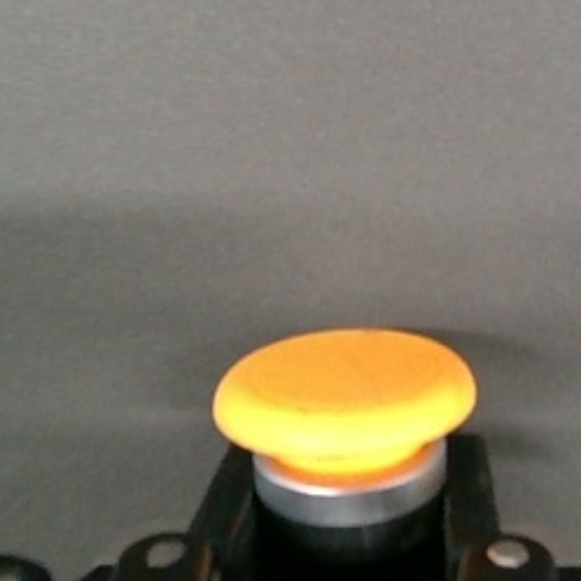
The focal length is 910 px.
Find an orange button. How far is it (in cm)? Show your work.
Position in the image: (337, 404)
Endpoints: (213, 406), (472, 406)
Size in pixels = 472 - 213 = 259 px
True size ~ 3.9 cm
Distance = focal length * true size / size in pixels = 910 * 3.9 / 259 = 13.7 cm
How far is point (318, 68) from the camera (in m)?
0.157
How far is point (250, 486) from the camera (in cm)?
14.1
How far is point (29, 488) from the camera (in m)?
0.168
